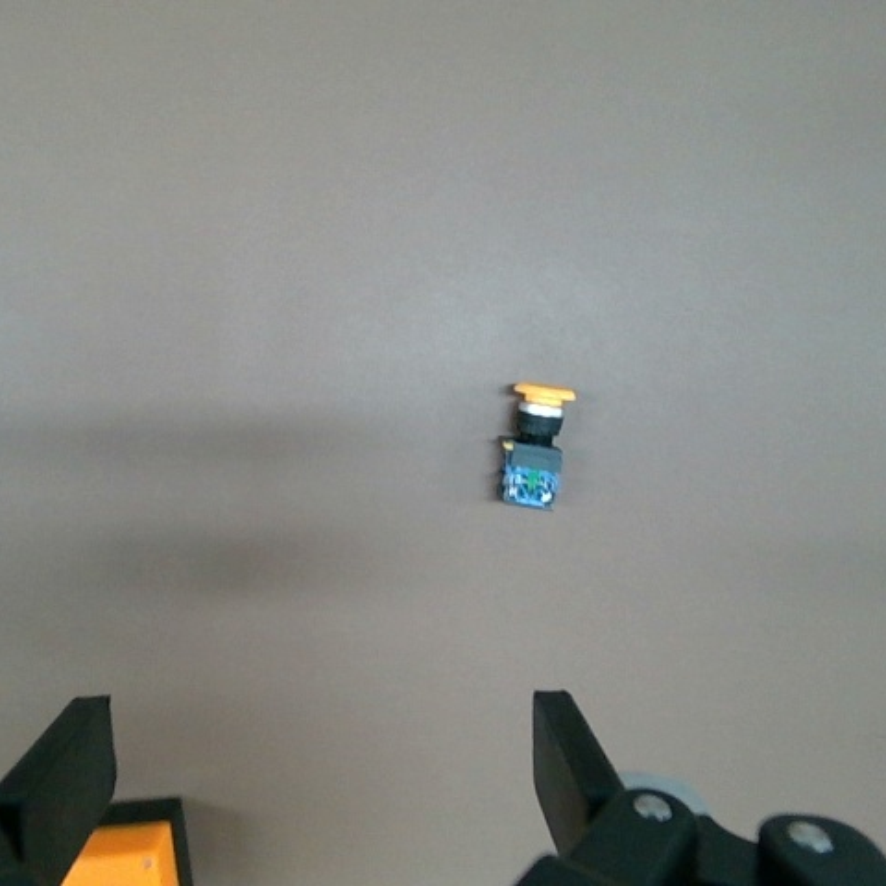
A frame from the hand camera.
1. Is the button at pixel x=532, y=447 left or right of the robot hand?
right
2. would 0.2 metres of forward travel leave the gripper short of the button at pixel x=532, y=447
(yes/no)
yes
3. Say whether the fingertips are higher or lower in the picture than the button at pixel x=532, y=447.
lower
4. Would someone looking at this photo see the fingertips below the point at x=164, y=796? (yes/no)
no
